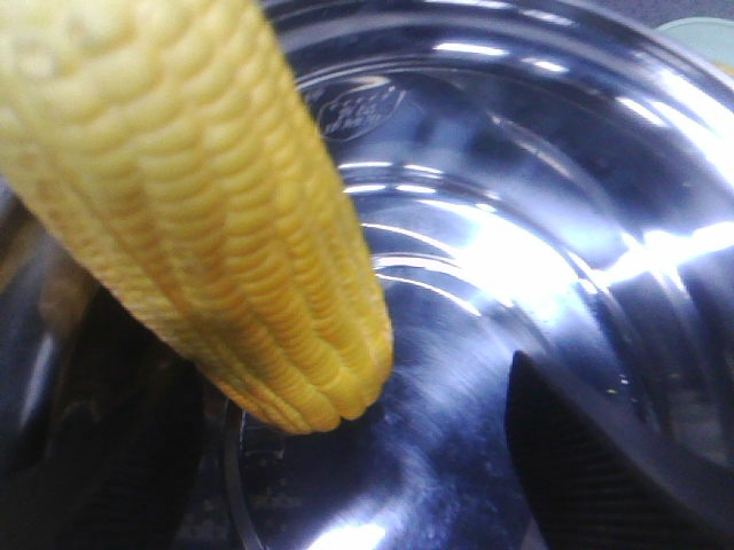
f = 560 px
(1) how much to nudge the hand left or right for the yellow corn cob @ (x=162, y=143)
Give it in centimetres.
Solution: left 2.4 centimetres
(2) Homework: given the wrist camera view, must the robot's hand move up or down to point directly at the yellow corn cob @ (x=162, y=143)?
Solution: up
